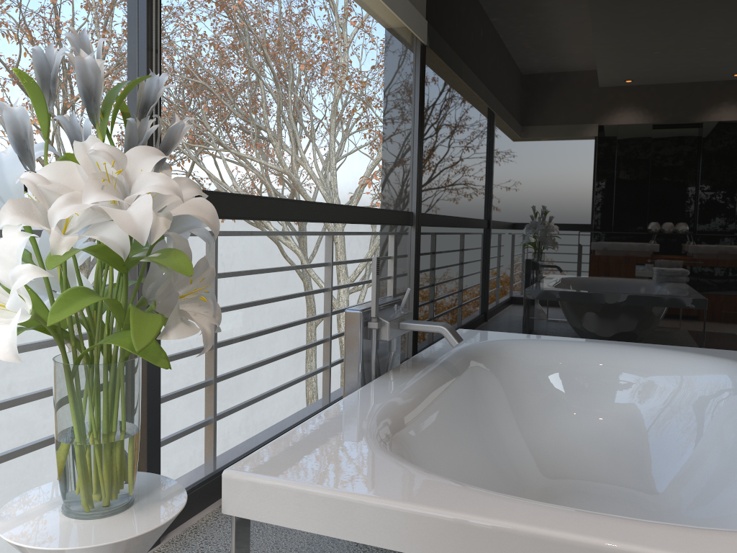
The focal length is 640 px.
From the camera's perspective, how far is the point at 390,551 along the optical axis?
6.31 feet

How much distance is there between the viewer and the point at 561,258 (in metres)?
3.97

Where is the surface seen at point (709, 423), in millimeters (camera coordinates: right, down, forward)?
(1231, 555, 2306)

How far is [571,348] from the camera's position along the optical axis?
2.70m

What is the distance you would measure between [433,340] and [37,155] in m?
3.43

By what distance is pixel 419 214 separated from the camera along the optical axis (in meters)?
4.29

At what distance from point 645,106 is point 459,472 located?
2768mm

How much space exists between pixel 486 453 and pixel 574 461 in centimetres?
50

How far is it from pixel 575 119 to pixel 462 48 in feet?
2.83

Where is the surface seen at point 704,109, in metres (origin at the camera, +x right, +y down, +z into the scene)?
(1.92, -0.91, 3.64)

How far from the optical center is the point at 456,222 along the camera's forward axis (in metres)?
4.19

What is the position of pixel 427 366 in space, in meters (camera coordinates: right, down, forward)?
(0.20, 0.33, 2.18)

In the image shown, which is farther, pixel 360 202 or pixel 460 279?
pixel 360 202

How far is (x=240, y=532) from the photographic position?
4.16ft

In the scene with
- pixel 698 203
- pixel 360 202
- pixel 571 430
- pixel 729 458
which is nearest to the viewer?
pixel 729 458

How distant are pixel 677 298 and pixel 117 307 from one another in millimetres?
3508

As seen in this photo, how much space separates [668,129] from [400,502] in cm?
335

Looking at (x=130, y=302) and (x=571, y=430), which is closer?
(x=130, y=302)

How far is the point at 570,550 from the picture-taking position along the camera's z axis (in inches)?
38.7

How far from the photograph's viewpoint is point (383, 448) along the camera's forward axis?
1.36m

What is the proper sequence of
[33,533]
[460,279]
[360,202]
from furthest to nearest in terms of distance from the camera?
1. [360,202]
2. [460,279]
3. [33,533]

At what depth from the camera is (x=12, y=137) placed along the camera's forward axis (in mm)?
941

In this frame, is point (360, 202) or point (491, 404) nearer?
point (491, 404)
